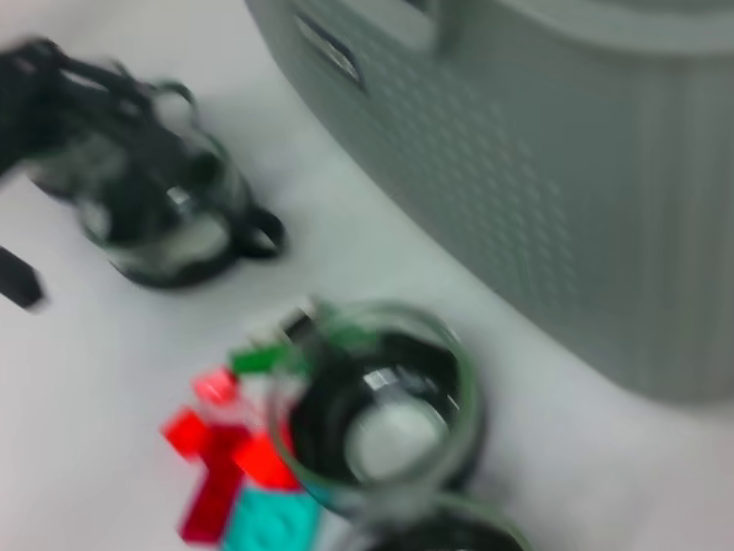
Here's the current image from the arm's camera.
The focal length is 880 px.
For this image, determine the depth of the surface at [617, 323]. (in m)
0.276 metres
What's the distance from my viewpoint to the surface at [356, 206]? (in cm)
42.0 centimetres
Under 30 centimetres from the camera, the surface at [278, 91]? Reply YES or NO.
NO
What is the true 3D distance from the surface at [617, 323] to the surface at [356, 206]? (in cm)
17.3 centimetres
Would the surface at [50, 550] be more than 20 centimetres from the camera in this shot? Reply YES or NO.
YES
